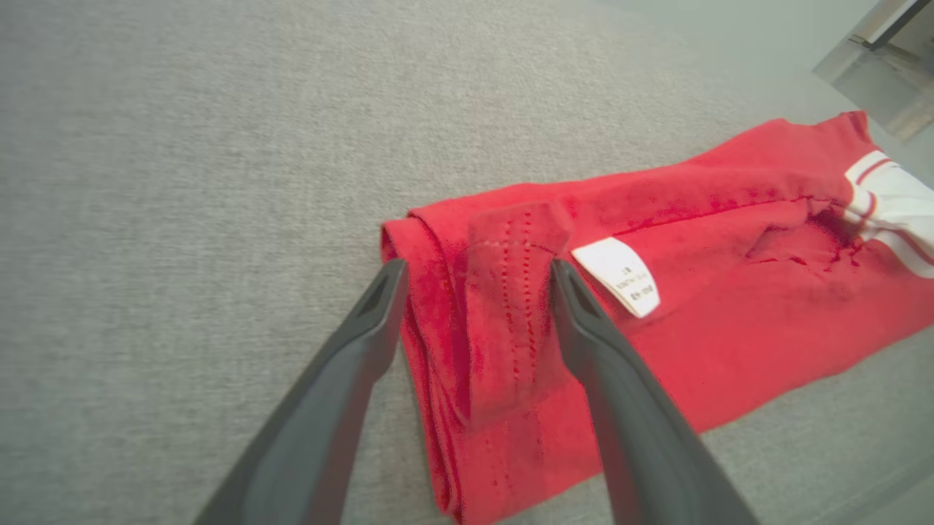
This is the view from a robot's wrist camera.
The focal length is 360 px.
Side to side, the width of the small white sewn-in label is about 3 cm.
